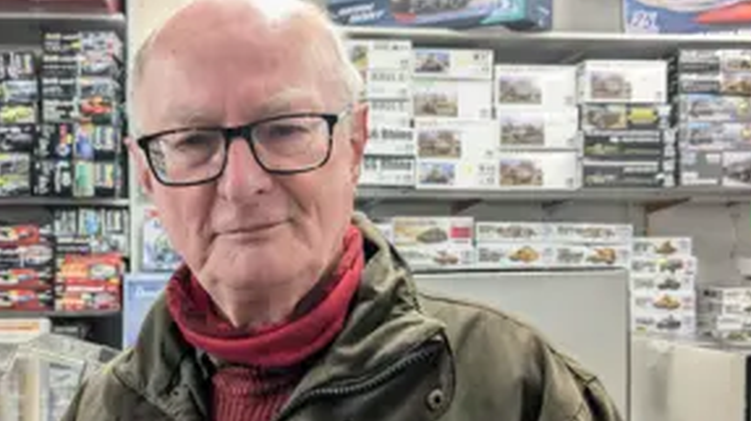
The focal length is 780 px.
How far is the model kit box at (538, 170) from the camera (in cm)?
283.6
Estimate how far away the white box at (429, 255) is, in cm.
281.3
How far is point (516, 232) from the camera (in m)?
2.838
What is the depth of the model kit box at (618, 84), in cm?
281.6
